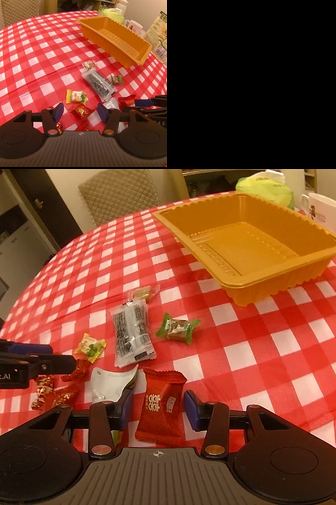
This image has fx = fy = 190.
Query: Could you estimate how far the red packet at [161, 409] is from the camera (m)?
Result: 0.142 m
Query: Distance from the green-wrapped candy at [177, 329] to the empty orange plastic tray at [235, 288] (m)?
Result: 0.081 m
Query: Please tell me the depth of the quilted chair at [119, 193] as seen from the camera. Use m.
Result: 0.890 m
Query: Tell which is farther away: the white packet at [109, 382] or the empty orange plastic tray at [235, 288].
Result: the white packet
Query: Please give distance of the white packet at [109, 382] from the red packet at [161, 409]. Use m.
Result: 0.081 m
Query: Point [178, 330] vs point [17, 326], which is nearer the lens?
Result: point [178, 330]
